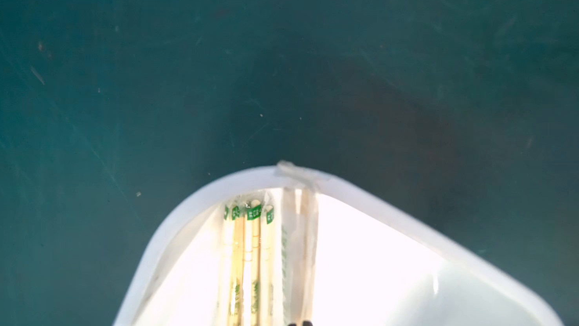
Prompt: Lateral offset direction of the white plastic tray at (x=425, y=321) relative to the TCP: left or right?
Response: right

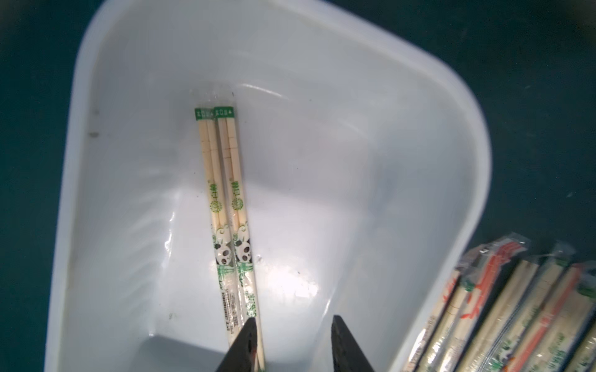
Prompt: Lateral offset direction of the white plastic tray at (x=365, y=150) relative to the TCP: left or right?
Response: right

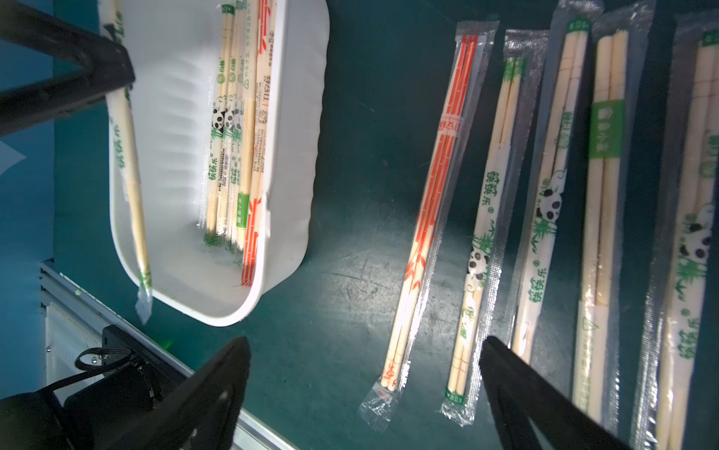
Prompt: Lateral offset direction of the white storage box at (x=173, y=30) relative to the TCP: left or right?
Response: left

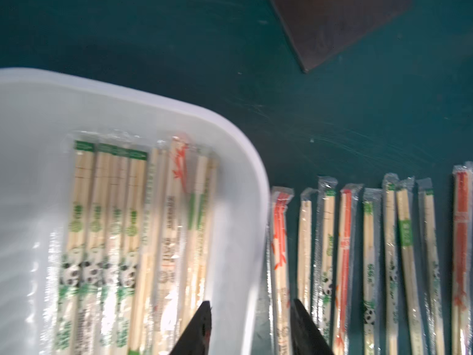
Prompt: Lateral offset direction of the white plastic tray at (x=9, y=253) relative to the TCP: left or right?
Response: left

